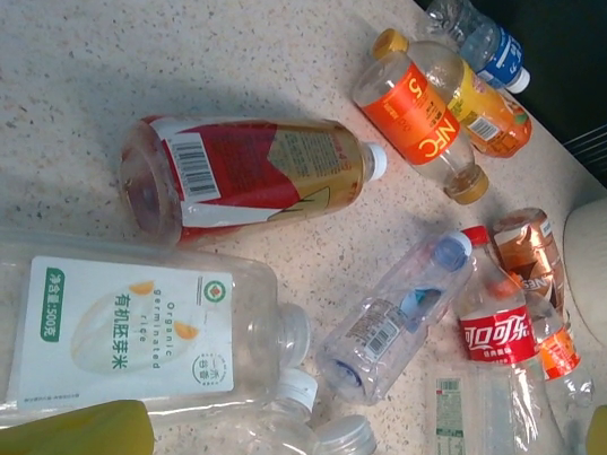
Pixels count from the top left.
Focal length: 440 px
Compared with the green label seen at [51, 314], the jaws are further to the right in the image.
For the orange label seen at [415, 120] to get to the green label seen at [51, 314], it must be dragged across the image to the left.
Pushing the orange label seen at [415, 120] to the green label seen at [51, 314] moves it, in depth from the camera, closer
